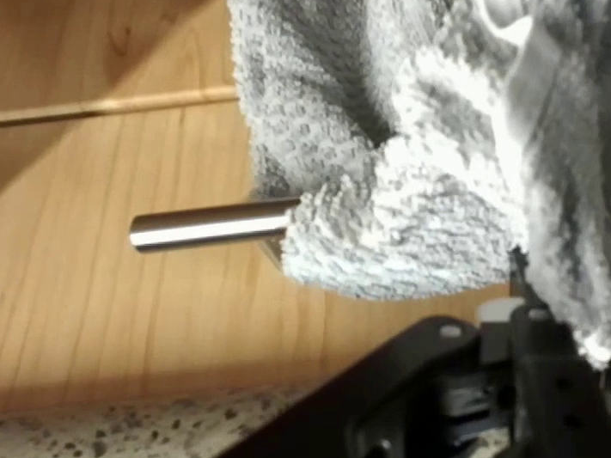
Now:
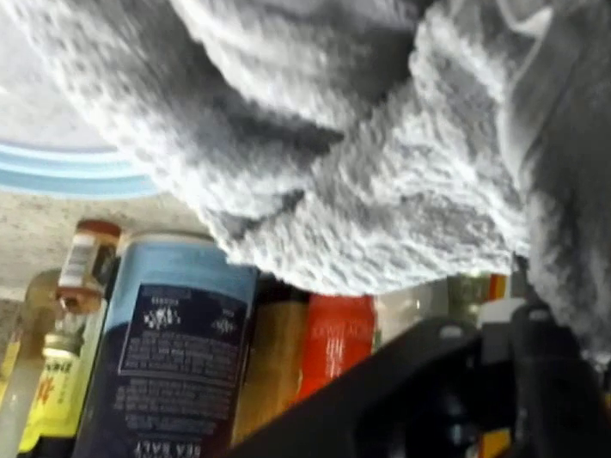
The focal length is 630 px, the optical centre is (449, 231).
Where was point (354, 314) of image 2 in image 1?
out of view
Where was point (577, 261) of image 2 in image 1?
moved
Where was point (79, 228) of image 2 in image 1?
out of view
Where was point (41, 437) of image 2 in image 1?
out of view
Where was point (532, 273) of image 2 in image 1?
moved
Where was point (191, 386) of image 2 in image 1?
out of view
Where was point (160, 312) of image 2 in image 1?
out of view
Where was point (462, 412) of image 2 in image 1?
on the gripper
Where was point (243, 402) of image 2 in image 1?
out of view
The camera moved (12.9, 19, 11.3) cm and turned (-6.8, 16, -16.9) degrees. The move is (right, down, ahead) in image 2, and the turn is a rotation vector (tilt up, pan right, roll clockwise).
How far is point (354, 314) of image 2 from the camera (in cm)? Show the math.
In image 1: out of view, so can't triangulate
Depth by eye ~ 38.9 cm
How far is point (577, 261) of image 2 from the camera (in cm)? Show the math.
In image 1: it moved, so can't triangulate
Depth by eye ~ 12.5 cm
